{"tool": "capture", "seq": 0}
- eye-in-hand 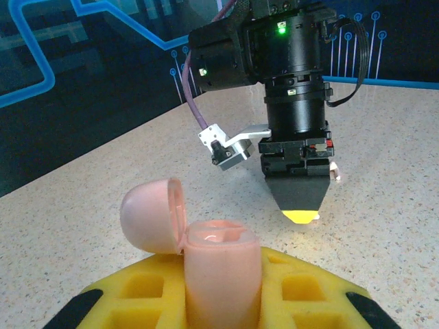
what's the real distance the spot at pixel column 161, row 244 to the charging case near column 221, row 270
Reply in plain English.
Straight-line distance, the spot at pixel column 161, row 244 to the charging case near column 221, row 270: 1.7cm.
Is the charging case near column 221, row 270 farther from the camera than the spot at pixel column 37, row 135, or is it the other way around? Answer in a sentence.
Depth comparison of the charging case near column 221, row 270 and the spot at pixel column 37, row 135: the farther is the spot at pixel column 37, row 135.
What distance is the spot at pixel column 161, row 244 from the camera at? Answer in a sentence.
The spot at pixel column 161, row 244 is at a depth of 6.6cm.
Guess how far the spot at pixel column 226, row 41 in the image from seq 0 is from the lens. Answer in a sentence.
Relative to the camera, the spot at pixel column 226, row 41 in the image from seq 0 sits at a depth of 25.4cm.
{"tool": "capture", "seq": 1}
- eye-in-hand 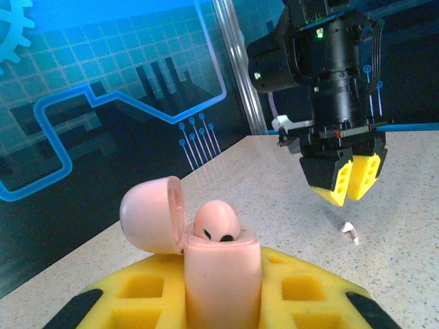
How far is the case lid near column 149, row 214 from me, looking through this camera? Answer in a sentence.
The camera depth at the case lid near column 149, row 214 is 6.3cm.
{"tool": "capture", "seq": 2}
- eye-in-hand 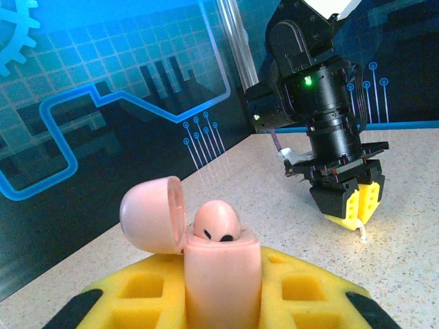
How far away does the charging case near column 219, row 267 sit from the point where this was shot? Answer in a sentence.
The camera's distance to the charging case near column 219, row 267 comes out to 6.0cm.
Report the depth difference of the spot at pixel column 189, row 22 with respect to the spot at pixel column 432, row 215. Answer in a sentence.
The spot at pixel column 189, row 22 sits deeper in the scene than the spot at pixel column 432, row 215, by 38.1cm.
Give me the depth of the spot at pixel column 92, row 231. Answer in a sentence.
The picture puts the spot at pixel column 92, row 231 at a depth of 56.6cm.
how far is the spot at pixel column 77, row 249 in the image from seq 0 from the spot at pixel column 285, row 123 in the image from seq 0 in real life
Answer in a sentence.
The vector from the spot at pixel column 285, row 123 in the image from seq 0 to the spot at pixel column 77, row 249 in the image from seq 0 has a length of 29.4cm.
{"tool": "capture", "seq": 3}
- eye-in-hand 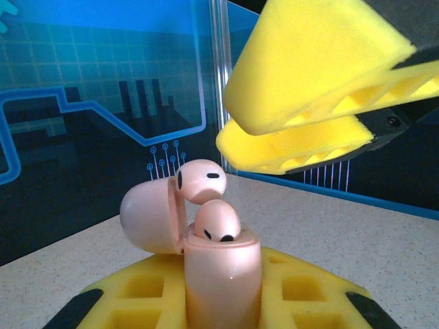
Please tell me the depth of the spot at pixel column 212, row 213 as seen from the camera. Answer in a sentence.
In camera coordinates, the spot at pixel column 212, row 213 has a depth of 6.9cm.
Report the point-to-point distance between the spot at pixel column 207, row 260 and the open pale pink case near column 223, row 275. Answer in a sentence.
As the crow flies, the spot at pixel column 207, row 260 to the open pale pink case near column 223, row 275 is 0.5cm.
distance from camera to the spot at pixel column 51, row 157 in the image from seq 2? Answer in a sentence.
Seen from the camera, the spot at pixel column 51, row 157 in the image from seq 2 lies at a depth of 51.4cm.
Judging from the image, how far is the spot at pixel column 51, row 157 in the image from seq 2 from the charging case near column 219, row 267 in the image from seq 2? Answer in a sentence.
As the crow flies, the spot at pixel column 51, row 157 in the image from seq 2 to the charging case near column 219, row 267 in the image from seq 2 is 55.9cm.
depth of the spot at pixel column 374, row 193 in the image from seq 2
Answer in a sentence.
The distance between the lens and the spot at pixel column 374, row 193 in the image from seq 2 is 32.6cm.
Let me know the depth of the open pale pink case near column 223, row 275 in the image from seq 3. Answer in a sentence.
The open pale pink case near column 223, row 275 in the image from seq 3 lies at roughly 6.0cm from the camera.
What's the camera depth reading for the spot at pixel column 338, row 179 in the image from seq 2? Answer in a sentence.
The picture puts the spot at pixel column 338, row 179 in the image from seq 2 at a depth of 29.4cm.
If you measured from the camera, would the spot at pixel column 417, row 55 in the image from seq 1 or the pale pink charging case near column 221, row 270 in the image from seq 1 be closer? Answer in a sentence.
Looking at the spot at pixel column 417, row 55 in the image from seq 1 and the pale pink charging case near column 221, row 270 in the image from seq 1, the camera sits closer to the pale pink charging case near column 221, row 270 in the image from seq 1.
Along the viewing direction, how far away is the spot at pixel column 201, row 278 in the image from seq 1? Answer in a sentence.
The spot at pixel column 201, row 278 in the image from seq 1 lies at roughly 6.0cm from the camera.
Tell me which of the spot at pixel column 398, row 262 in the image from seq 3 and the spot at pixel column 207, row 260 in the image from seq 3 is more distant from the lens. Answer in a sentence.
Given the spot at pixel column 398, row 262 in the image from seq 3 and the spot at pixel column 207, row 260 in the image from seq 3, the farther one from the lens is the spot at pixel column 398, row 262 in the image from seq 3.
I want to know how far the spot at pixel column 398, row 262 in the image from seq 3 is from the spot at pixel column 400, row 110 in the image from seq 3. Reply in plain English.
Straight-line distance, the spot at pixel column 398, row 262 in the image from seq 3 to the spot at pixel column 400, row 110 in the image from seq 3: 38.1cm.
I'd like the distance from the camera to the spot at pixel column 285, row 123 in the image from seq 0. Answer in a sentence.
Judging by eye, the spot at pixel column 285, row 123 in the image from seq 0 is 25.5cm from the camera.
